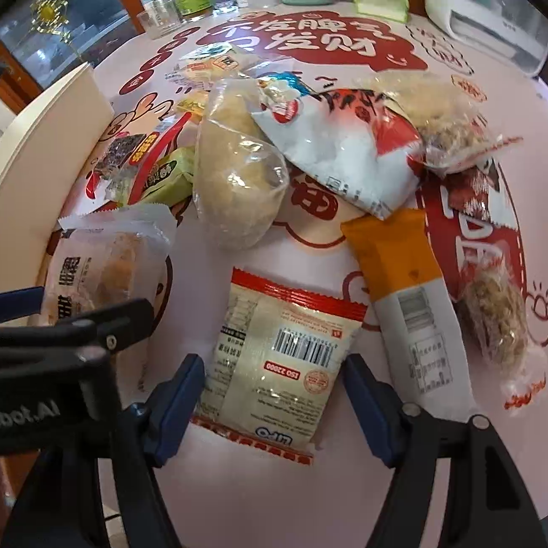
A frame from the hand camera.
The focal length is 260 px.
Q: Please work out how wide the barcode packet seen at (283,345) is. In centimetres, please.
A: ~5.6 centimeters.
